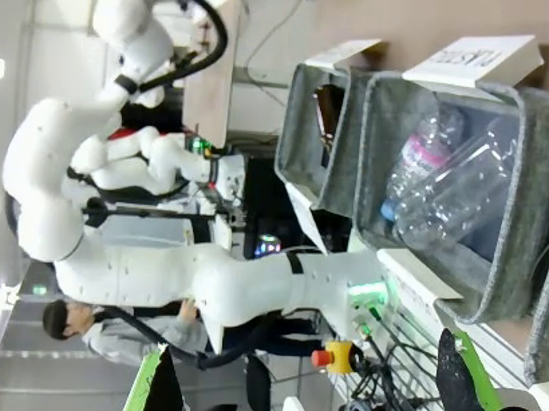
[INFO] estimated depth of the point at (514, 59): 415 millimeters.
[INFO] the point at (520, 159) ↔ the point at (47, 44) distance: 5691 millimeters.
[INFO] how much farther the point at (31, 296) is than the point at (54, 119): 4130 millimeters.
